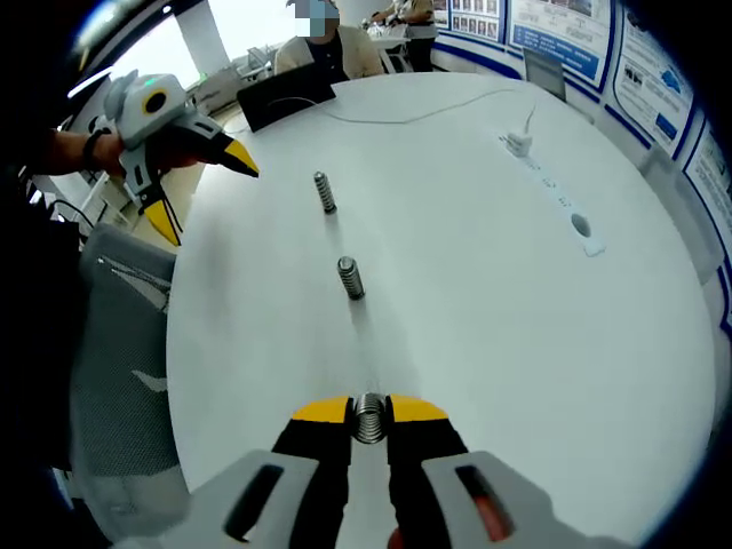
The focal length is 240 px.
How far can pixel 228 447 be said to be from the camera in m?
0.170

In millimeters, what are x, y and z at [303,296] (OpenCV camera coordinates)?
(-67, 14, 236)

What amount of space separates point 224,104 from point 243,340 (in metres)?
4.685

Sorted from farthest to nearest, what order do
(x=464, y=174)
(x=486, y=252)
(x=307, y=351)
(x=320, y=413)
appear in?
(x=464, y=174), (x=486, y=252), (x=307, y=351), (x=320, y=413)

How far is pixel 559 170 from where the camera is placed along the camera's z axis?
0.292 m

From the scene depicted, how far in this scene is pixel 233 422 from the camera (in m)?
0.183

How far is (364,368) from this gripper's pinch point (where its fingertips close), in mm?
76

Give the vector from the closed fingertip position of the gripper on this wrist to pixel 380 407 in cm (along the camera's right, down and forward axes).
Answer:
(0.1, -0.1, -2.0)

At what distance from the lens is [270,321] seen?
22.7cm

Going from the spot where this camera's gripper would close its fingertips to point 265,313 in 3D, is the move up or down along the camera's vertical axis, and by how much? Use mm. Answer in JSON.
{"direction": "up", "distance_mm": 30}

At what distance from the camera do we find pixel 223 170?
1.242ft

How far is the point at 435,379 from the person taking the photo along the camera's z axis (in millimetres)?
189

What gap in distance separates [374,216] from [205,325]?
240 millimetres

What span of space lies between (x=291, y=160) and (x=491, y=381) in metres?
0.414

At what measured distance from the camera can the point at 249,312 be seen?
0.234m

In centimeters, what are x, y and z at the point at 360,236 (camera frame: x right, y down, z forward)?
(-1.1, -5.2, 26.1)

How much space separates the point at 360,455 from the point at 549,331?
0.214m

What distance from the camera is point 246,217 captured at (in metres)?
0.300

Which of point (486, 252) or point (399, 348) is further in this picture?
point (486, 252)

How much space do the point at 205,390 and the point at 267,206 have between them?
252 millimetres

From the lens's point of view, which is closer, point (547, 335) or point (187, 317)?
point (547, 335)

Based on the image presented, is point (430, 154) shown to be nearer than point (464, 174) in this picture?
No

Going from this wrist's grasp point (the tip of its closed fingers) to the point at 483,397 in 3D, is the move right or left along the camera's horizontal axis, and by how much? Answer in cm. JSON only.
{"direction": "right", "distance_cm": 9.4}

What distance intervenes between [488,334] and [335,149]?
347 mm

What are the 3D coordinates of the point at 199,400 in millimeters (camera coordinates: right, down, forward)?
(-189, 130, 193)

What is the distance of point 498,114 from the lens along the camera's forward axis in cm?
38.3

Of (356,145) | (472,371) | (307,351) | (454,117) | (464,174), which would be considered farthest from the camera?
(454,117)
